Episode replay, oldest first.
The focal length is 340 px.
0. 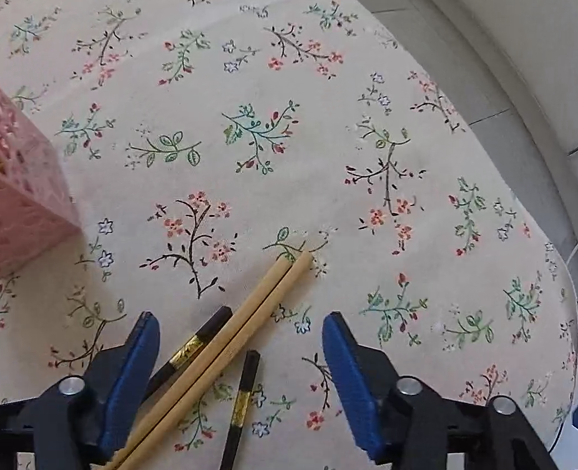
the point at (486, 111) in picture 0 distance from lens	58.5 cm
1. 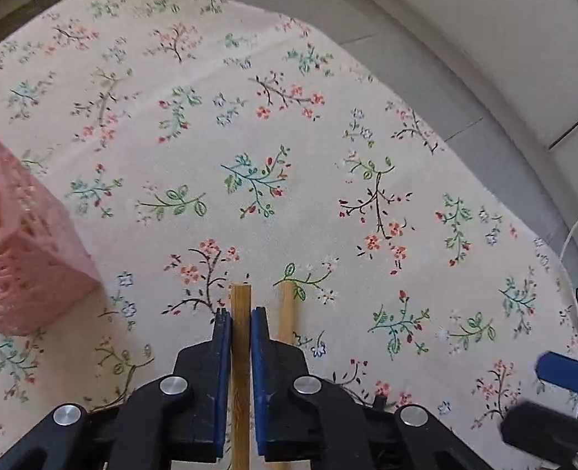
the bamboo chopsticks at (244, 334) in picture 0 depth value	16.7 cm
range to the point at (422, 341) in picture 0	18.8 cm
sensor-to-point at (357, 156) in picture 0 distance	20.5 cm
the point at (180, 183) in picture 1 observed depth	21.6 cm
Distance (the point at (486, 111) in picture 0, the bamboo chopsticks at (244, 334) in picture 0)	67.0 cm
